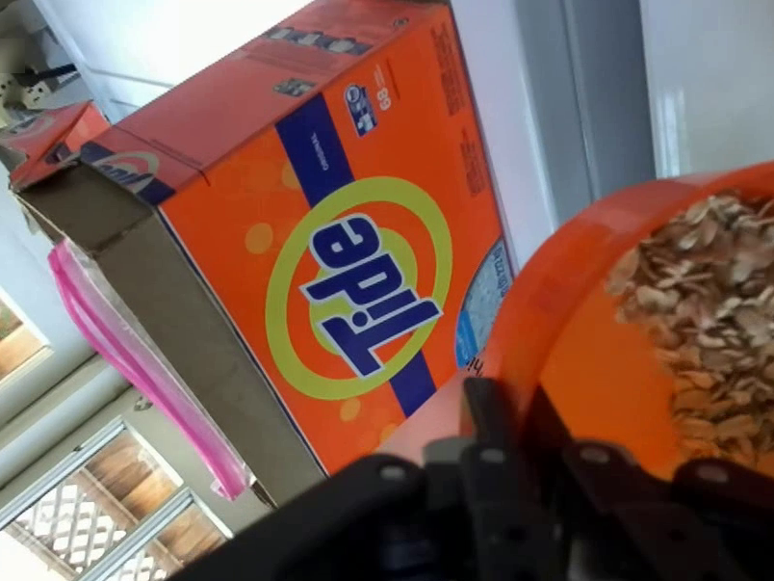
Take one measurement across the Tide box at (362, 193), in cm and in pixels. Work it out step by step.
True size ≈ 21.5 cm
Opposite edges: (161, 350), (472, 108)
Size in the image = sqrt((472 - 161)^2 + (350 - 108)^2) = 394 px
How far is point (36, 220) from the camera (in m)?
0.36
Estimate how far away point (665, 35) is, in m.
0.28
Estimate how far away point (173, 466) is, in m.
1.13
